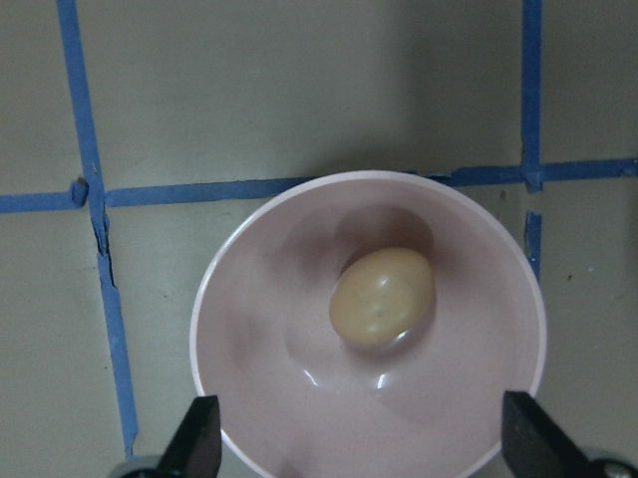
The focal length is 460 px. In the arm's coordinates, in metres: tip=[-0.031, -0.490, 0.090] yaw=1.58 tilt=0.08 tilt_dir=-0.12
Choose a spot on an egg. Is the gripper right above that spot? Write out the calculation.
Egg: at (382, 296)
Where the gripper would land: (348, 335)
Gap right in the image ≈ 0.016 m
Gap up in the image ≈ 0.020 m
Image right, in the arm's axes = (cos(yaw), sin(yaw)) = (cos(1.58), sin(1.58)) = (-0.009, 1.000)
Image up, in the arm's axes = (-sin(yaw), cos(yaw)) = (-1.000, -0.009)
Move = gap right · image right + gap up · image up = 0.016 · (-0.009, 1.000) + 0.020 · (-1.000, -0.009) = (-0.020, 0.016) m
Target = tip + move = (-0.031, -0.490) + (-0.020, 0.016) = (-0.051, -0.474) m
Distance to move = √((-0.020)² + 0.016²) = 0.026 m
Lined up (within 0.02 m)? 0.026 ≥ 0.02, so no
